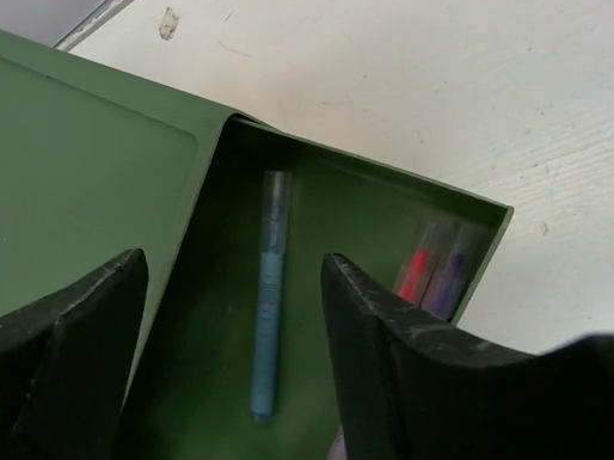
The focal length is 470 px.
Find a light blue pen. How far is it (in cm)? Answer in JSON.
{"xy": [269, 301], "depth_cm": 22.6}
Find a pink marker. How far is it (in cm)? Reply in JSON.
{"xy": [416, 275], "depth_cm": 19.2}
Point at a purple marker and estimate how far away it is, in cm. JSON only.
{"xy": [452, 277], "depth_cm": 18.4}
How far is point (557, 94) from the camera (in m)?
0.300
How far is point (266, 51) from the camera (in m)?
0.406
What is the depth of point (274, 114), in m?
0.399
